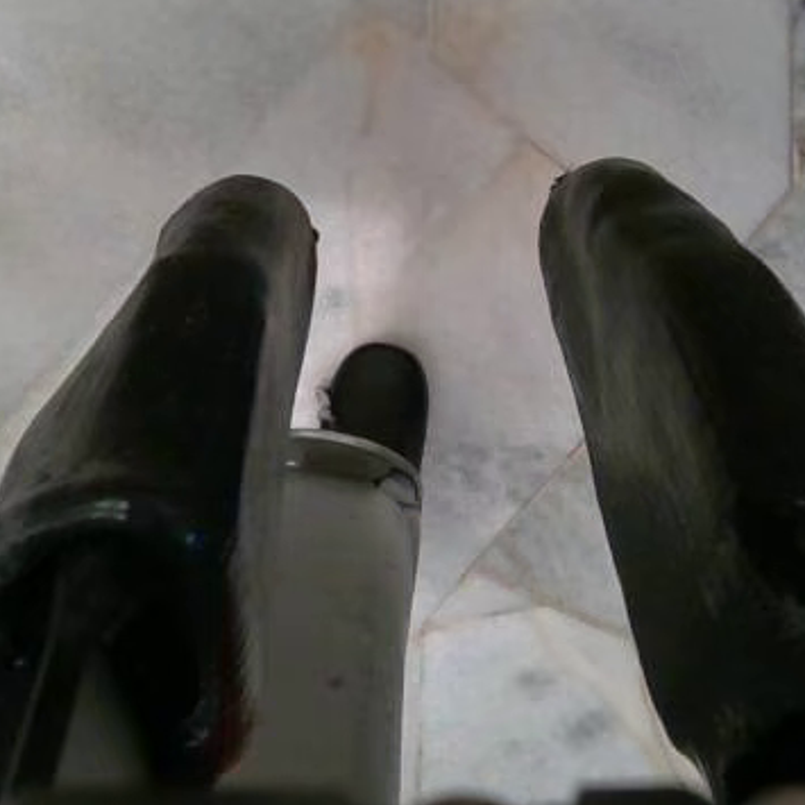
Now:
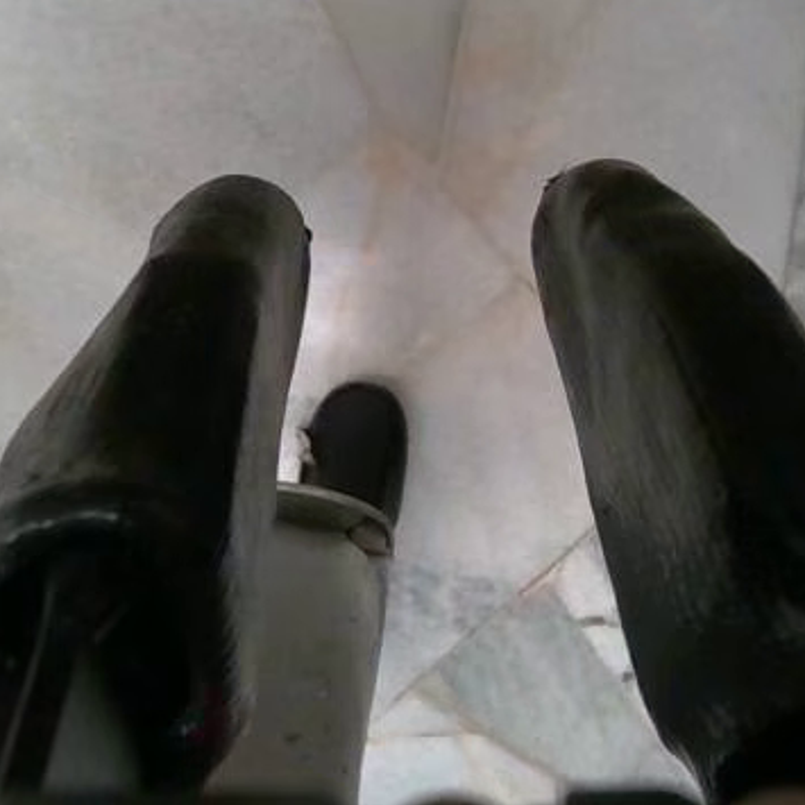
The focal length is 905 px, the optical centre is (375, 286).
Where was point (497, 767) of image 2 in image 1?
[571, 637]
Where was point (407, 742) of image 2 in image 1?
[475, 623]
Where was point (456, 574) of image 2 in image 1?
[503, 446]
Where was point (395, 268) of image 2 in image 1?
[398, 146]
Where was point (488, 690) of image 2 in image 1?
[552, 558]
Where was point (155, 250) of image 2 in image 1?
on the gripper
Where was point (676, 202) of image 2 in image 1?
on the gripper
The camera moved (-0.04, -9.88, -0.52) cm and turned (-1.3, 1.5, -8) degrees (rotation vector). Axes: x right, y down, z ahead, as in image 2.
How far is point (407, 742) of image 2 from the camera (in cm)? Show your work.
In image 1: (475, 623)
Lens distortion: small
With the camera's turn undone = (475, 623) rotated by (1.3, -1.5, 8) degrees = (405, 608)
Parallax in y = 608 - 742 = -134 px
Pixels from centre = 608 - 286 = 322 px
Depth = (focal length * move down - pixels from centre * move ahead) / parallax = (905 * (-9.88) - 322 * (-0.52)) / (-134) = (-8941.4 - (-167.44)) / (-134) = -8773.96 / (-134) = 65.5 cm
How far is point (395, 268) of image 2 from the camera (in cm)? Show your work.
In image 1: (398, 146)
Lens distortion: small
With the camera's turn undone = (398, 146) rotated by (1.3, -1.5, 8) degrees = (395, 128)
Parallax in y = 128 - 268 = -140 px
Pixels from centre = 128 - 286 = -158 px
Depth = (focal length * move down - pixels from centre * move ahead) / parallax = (905 * (-9.88) - (-158) * (-0.52)) / (-140) = (-8941.4 - 82.16) / (-140) = -9023.56 / (-140) = 64.5 cm
